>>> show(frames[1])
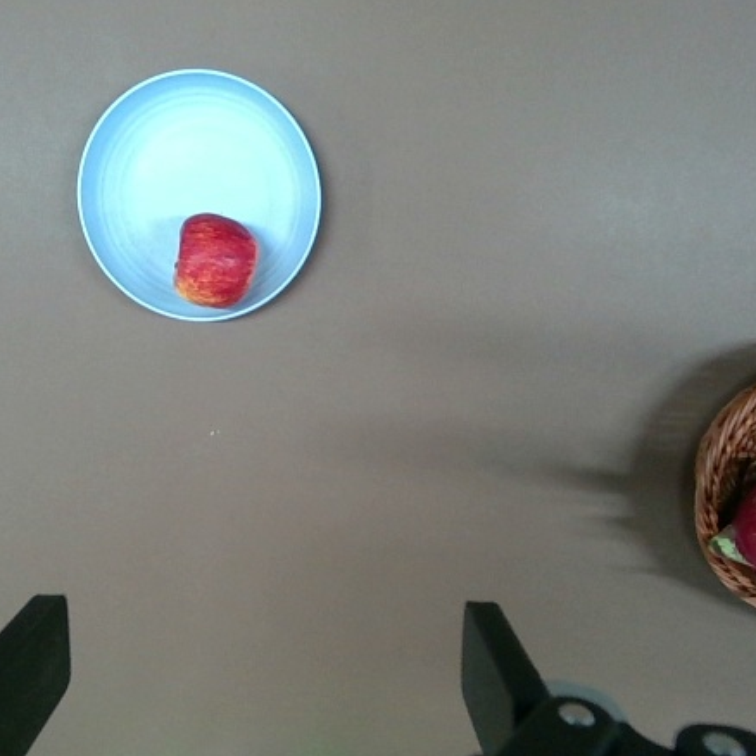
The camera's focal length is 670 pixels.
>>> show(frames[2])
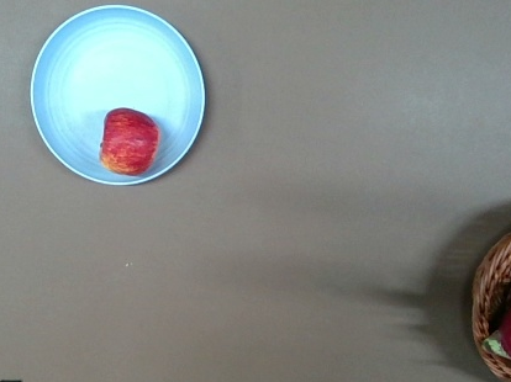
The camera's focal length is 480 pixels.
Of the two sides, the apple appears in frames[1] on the left.
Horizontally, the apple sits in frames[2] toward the left.
